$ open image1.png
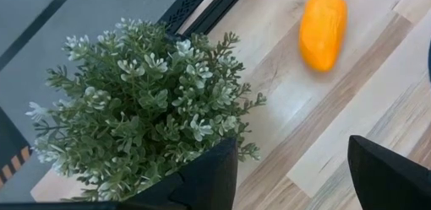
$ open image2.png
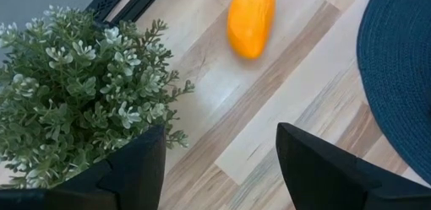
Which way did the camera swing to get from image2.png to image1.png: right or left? Left.
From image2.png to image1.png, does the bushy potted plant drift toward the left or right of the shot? Right.
